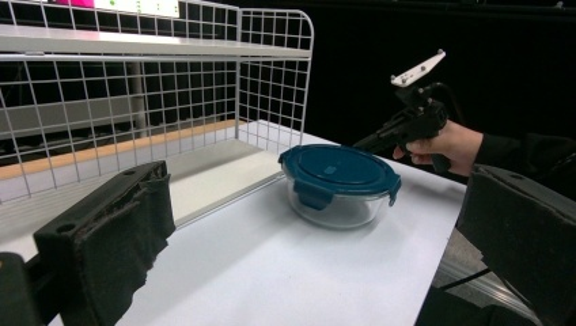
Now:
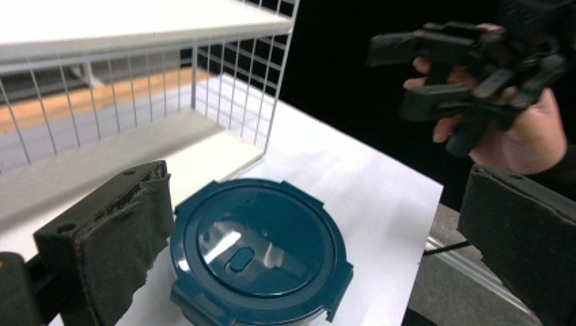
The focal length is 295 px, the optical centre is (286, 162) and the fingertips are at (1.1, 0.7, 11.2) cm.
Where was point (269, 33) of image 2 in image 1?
[292, 58]
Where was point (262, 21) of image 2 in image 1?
[285, 49]
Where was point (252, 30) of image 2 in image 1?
[276, 54]
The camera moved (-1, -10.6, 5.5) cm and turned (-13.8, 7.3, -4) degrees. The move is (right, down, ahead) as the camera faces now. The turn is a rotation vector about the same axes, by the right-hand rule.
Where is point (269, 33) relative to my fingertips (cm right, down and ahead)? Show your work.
In image 1: (292, 58)
Lens distortion: small
Without the rotation = (292, 58) rotated by (13.8, -7.3, 4) degrees = (263, -32)
Shift in y = -32 − 33 = -65 px
Pixels from centre = -32 − 162 = -194 px
Depth = (focal length × move down − pixels from centre × move ahead) ÷ shift = (295 × (-10.6) − (-194) × 5.5) ÷ (-65) = (-3127 − (-1067)) ÷ (-65) = -2060 ÷ (-65) = 31.7 cm
Right of the camera = (x − centre x) × depth ÷ focal length = (269 − 286) × 31.7 ÷ 295 = -1.8 cm
Down from the camera = (y − centre y) × depth ÷ focal length = (33 − 162) × 31.7 ÷ 295 = -13.9 cm
From the fingertips = (right, down, depth) − fingertips = (-1.8, -13.9, 31.7) − (1.1, 0.7, 11.2) = (-2.9, -14.6, 20.5) cm
Would the fingertips close on that exact spot? no
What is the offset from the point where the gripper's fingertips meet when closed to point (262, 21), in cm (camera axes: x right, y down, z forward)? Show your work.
In image 1: (285, 49)
Lens distortion: small
Without the rotation = (285, 49) rotated by (13.8, -7.3, 4) degrees = (256, -45)
Shift in y = -45 − 21 = -66 px
Pixels from centre = -45 − 162 = -207 px
Depth = (focal length × move down − pixels from centre × move ahead) ÷ shift = (295 × (-10.6) − (-207) × 5.5) ÷ (-66) = (-3127 − (-1138.5)) ÷ (-66) = -1988.5 ÷ (-66) = 30.1 cm
Right of the camera ≈ -2.5 cm
Down from the camera ≈ -14.6 cm
From the fingertips = (right, down, depth) − fingertips = (-2.5, -14.6, 30.1) − (1.1, 0.7, 11.2) = (-3.6, -15.3, 18.9) cm
Would the fingertips close on that exact spot? no
